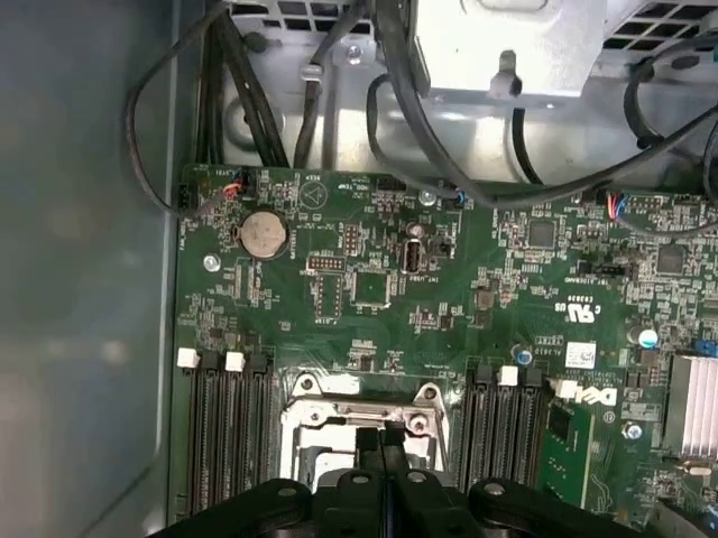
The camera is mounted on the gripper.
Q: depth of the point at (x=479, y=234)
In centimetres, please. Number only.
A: 19.7
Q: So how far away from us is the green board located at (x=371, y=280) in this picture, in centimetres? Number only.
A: 19.9
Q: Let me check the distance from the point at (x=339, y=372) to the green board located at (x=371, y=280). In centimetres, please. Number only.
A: 4.4
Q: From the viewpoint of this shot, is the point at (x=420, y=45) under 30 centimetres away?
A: Yep.
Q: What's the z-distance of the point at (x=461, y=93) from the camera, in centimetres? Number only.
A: 11.8
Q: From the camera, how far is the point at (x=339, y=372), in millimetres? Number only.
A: 202
